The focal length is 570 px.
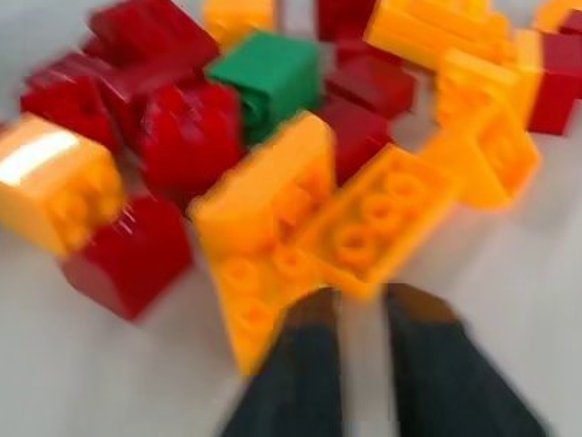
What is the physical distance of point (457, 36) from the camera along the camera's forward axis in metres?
0.231

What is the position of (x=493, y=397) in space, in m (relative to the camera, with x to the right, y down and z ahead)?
(0.025, 0.022, 0.066)

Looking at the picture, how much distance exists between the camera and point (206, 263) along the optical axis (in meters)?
0.199

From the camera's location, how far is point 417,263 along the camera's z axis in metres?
0.193

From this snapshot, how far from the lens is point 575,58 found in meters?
0.217

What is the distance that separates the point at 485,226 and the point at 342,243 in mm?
59

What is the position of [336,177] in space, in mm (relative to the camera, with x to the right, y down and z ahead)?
(17, -14, 204)

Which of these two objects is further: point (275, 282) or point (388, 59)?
point (388, 59)

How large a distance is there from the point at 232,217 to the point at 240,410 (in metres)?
0.105

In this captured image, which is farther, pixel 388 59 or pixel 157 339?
pixel 388 59

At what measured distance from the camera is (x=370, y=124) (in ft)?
0.696

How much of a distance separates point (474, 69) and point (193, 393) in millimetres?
149

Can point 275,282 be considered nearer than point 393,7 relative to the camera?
Yes

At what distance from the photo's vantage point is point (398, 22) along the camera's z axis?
0.786 feet

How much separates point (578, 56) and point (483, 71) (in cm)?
4.4

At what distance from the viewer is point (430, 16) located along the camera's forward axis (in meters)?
0.234

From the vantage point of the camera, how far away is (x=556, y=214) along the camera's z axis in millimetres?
203

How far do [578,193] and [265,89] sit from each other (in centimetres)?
12.4

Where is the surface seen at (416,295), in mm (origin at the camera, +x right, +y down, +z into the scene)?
(20, 12, 88)

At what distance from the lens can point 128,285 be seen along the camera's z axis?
17.4 centimetres

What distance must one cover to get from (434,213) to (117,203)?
0.108 metres
